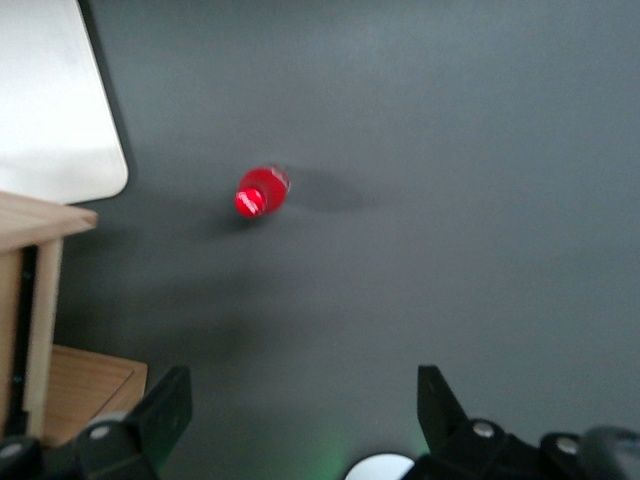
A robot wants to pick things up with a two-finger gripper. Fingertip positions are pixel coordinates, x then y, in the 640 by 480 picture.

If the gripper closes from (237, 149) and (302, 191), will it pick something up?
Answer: No

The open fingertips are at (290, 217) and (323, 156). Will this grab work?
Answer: No

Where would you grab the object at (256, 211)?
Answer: [[239, 174], [275, 212]]

